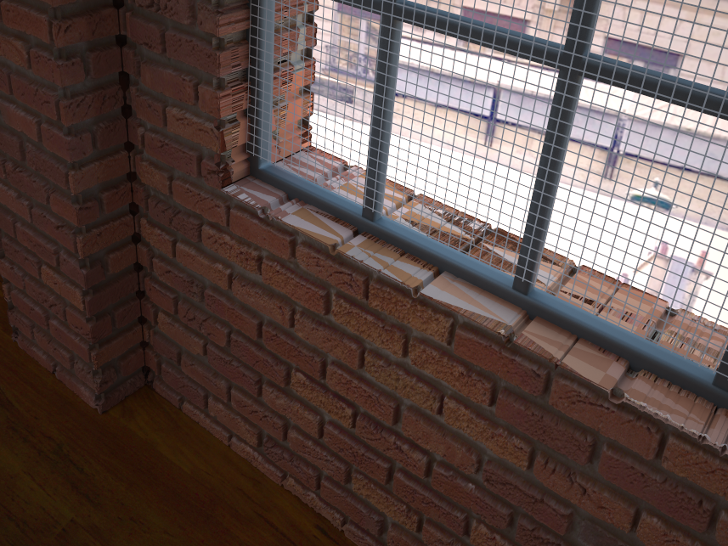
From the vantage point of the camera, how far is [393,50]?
45.3 inches

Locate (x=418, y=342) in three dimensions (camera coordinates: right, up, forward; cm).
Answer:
(9, -11, 129)

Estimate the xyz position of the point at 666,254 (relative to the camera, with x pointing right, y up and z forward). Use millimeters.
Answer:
(1929, 121, 4789)

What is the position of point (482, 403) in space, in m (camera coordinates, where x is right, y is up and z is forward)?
(0.19, -0.21, 1.24)

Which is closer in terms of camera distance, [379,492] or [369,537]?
[379,492]

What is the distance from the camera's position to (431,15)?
1072 millimetres

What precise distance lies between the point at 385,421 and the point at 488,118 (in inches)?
147

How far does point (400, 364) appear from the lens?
135cm

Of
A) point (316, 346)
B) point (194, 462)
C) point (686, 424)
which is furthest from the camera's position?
point (194, 462)

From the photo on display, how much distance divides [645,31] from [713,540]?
145 inches

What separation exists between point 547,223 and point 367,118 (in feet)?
14.2

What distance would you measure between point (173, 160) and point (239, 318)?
0.35m

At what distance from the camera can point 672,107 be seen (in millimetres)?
4288

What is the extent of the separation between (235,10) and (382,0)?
0.32 m

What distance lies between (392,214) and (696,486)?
2.15ft

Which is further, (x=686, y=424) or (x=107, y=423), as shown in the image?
(x=107, y=423)

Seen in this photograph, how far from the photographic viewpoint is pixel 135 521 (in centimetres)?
166

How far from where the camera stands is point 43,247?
170 centimetres

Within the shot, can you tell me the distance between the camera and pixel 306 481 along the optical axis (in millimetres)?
1688

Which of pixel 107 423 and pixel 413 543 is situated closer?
pixel 413 543

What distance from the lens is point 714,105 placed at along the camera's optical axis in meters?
0.89

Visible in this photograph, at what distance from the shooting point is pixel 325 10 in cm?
501

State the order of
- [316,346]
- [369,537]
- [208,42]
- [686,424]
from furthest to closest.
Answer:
[369,537] > [316,346] > [208,42] > [686,424]
